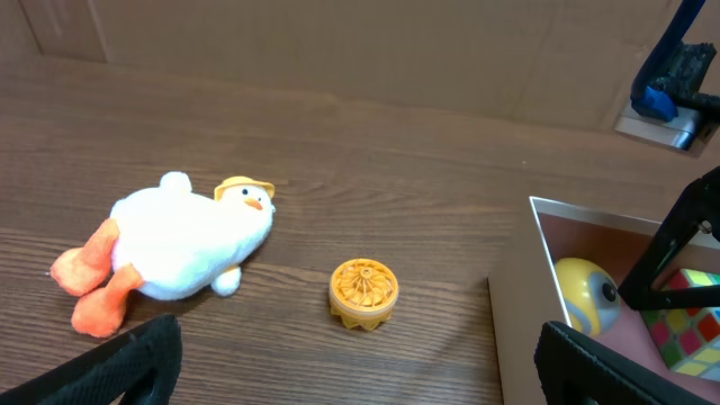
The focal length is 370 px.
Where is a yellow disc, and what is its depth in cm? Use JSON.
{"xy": [363, 281], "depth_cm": 27.5}
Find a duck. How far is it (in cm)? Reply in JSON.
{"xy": [176, 237], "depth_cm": 23.6}
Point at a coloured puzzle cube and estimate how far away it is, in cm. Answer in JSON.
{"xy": [683, 330], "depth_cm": 26.5}
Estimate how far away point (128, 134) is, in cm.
43.5
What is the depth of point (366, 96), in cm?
59.2
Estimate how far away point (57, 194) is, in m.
0.34
